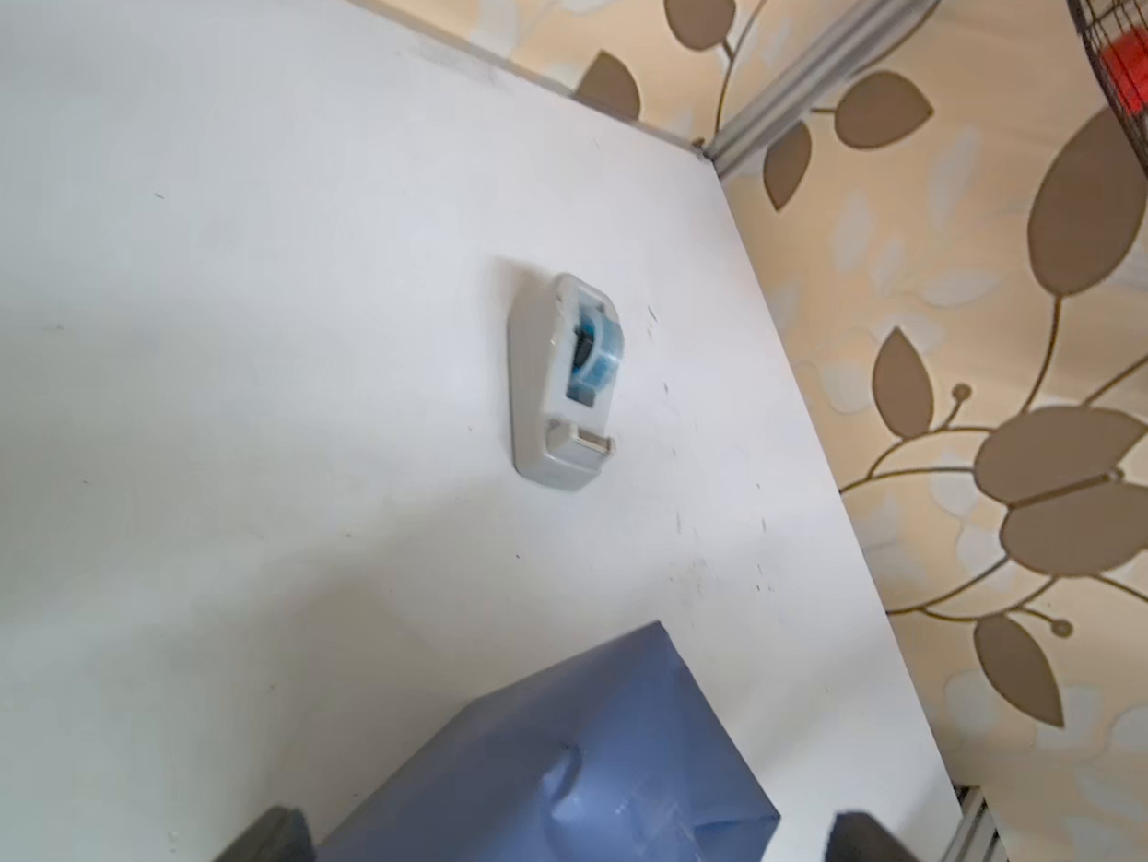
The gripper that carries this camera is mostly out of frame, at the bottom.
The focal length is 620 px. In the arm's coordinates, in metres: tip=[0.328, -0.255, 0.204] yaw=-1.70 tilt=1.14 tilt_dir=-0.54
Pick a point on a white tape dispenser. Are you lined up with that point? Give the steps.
White tape dispenser: pixel (564, 334)
Spot straight below the gripper: (227, 857)
Error right in the picture ≈ 0.106 m
Error up in the picture ≈ 0.253 m
Picture right, in the arm's axes = (cos(yaw), sin(yaw)) = (cos(-1.70), sin(-1.70)) = (-0.129, -0.992)
Picture up, in the arm's axes = (-sin(yaw), cos(yaw)) = (0.992, -0.129)
Move = error right × picture right + error up × picture up = 0.106 × (-0.129, -0.992) + 0.253 × (0.992, -0.129) = (0.237, -0.138) m
Goal = tip + move = (0.328, -0.255) + (0.237, -0.138) = (0.565, -0.393) m
Length of the move = √(0.237² + (-0.138)²) = 0.274 m
Lined up (within 0.02 m)? 0.274 ≥ 0.02, so no
